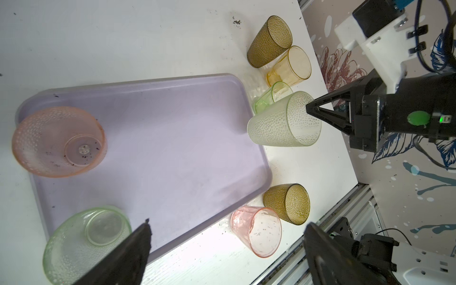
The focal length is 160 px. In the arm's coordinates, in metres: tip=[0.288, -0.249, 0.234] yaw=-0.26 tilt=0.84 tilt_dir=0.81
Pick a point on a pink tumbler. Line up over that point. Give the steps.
Pink tumbler: at (59, 142)
Where the gripper would land: (166, 199)
Offset right in the image ≈ -0.148 m
Offset up in the image ≈ 0.079 m
Image right, in the arm's axes = (cos(yaw), sin(yaw)) = (cos(-0.26), sin(-0.26)) = (0.966, -0.257)
Image up, in the arm's axes = (-sin(yaw), cos(yaw)) = (0.257, 0.966)
Move = offset right × image right + offset up × image up = -0.148 × (0.966, -0.257) + 0.079 × (0.257, 0.966) = (-0.123, 0.114) m
Target = tip + move = (0.288, -0.249) + (-0.123, 0.114) = (0.165, -0.135) m
Length of the move = √((-0.123)² + 0.114²) = 0.168 m
Lined up to begin with (within 0.02 m)? 0.168 ≥ 0.02, so no
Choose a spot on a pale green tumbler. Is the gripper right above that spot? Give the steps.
Pale green tumbler: at (86, 241)
Where the gripper would land: (166, 199)
Offset right in the image ≈ -0.102 m
Offset up in the image ≈ -0.048 m
Image right, in the arm's axes = (cos(yaw), sin(yaw)) = (cos(-0.26), sin(-0.26)) = (0.966, -0.257)
Image up, in the arm's axes = (-sin(yaw), cos(yaw)) = (0.257, 0.966)
Move = offset right × image right + offset up × image up = -0.102 × (0.966, -0.257) + (-0.048) × (0.257, 0.966) = (-0.111, -0.020) m
Target = tip + move = (0.288, -0.249) + (-0.111, -0.020) = (0.177, -0.269) m
Length of the move = √((-0.111)² + (-0.020)²) = 0.113 m
Lined up (within 0.02 m)? 0.113 ≥ 0.02, so no
